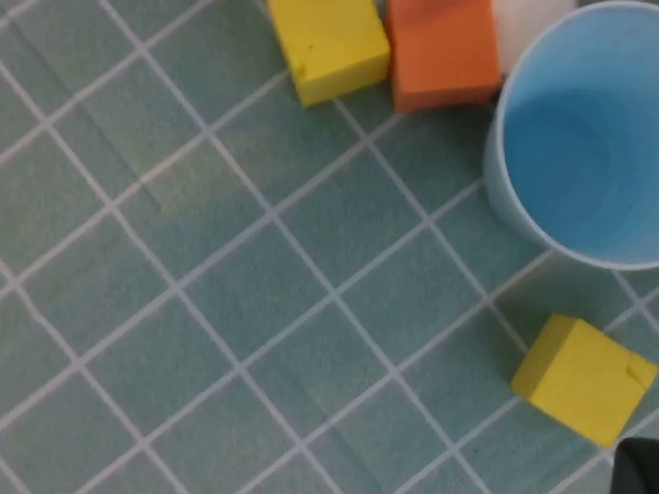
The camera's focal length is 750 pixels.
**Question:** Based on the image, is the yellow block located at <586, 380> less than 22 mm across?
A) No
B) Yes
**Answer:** A

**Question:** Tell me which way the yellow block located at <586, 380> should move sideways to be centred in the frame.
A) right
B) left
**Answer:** B

